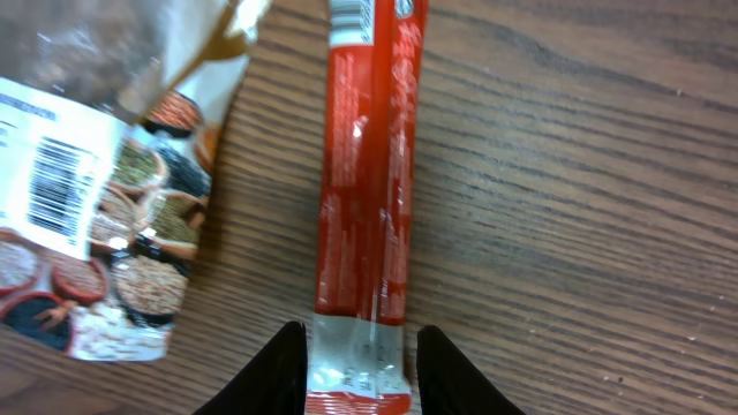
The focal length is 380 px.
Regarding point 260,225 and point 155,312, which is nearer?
point 155,312

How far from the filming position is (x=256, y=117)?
0.415ft

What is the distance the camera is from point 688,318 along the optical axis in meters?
0.115

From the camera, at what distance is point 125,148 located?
0.100 meters

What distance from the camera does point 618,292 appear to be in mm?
117

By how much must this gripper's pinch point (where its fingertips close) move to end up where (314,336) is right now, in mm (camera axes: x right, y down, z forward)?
(-16, 6, 23)

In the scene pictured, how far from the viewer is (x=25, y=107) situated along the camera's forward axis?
0.316 feet

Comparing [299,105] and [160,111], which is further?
[299,105]

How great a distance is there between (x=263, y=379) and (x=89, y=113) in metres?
0.084

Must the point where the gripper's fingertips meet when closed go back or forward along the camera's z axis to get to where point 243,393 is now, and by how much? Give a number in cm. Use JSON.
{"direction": "back", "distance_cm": 3.5}

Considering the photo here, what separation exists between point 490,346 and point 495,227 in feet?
0.127

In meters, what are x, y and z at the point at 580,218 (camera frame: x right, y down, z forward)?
(0.068, 0.004, 0.117)

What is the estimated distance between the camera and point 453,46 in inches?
4.72

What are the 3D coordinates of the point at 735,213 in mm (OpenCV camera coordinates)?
(112, 2, 113)

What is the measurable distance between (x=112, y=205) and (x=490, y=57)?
0.119 meters

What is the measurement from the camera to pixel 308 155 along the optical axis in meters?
0.125

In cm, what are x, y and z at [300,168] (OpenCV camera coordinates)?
(-2.2, -1.2, 12.6)

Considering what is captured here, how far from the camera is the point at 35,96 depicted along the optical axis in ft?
0.316

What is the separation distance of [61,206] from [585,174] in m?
0.150

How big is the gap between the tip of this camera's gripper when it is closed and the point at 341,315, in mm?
20

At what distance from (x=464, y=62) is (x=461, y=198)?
0.044 meters

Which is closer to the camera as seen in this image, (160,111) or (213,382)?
(160,111)

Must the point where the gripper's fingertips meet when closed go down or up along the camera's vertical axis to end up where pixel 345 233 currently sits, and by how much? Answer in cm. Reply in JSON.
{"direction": "up", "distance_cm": 2.6}

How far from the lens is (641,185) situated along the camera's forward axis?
11.5cm

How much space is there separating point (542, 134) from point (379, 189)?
0.180ft
